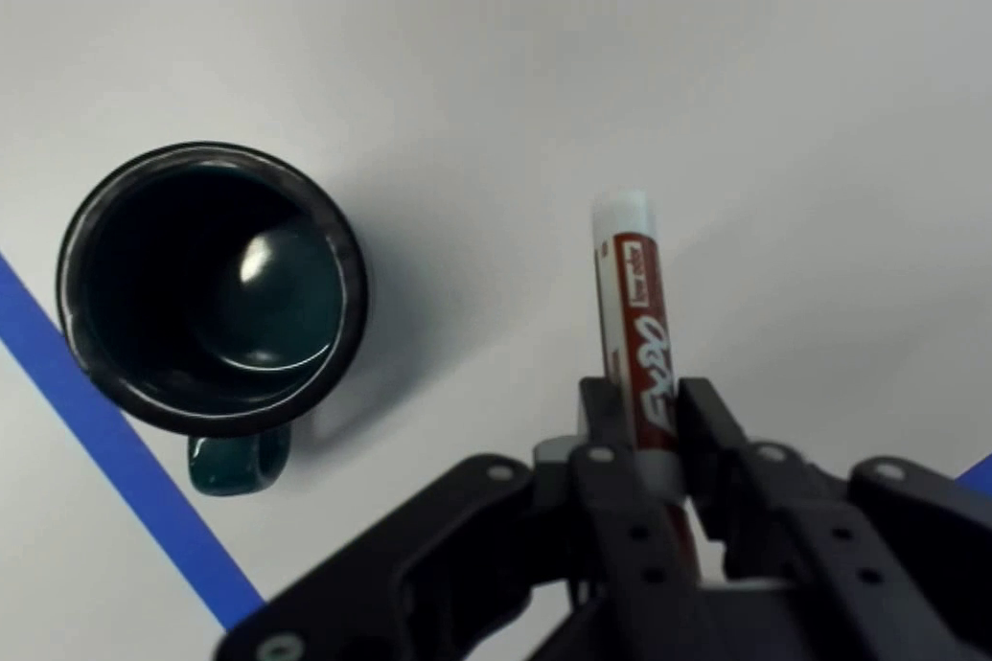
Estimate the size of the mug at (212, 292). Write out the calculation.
Actual size: about 10.1 cm
Edges: (102, 181), (320, 400)
Apparent size = sqrt((320 - 102)^2 + (400 - 181)^2) = 309 px
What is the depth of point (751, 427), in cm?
36.5
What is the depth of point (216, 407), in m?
0.252
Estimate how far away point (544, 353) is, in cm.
34.8
